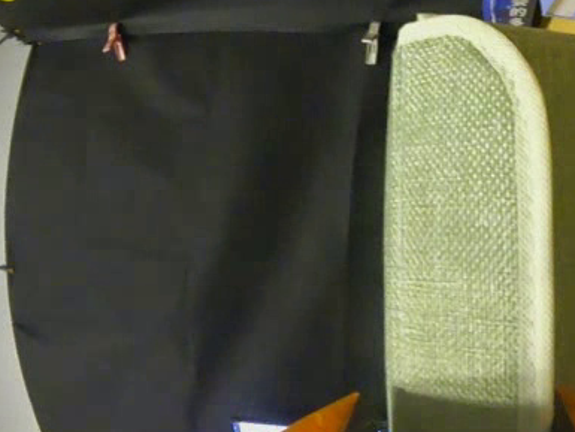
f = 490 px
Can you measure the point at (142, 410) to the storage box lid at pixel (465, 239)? ~128.1 cm
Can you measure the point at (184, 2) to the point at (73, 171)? ~58.5 cm
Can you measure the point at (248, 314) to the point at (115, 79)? ~79.7 cm
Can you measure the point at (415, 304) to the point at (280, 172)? ~99.4 cm
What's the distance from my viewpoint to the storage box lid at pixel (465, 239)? The depth is 12.3 cm.
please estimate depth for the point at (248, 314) Somewhere near 111.4 cm.
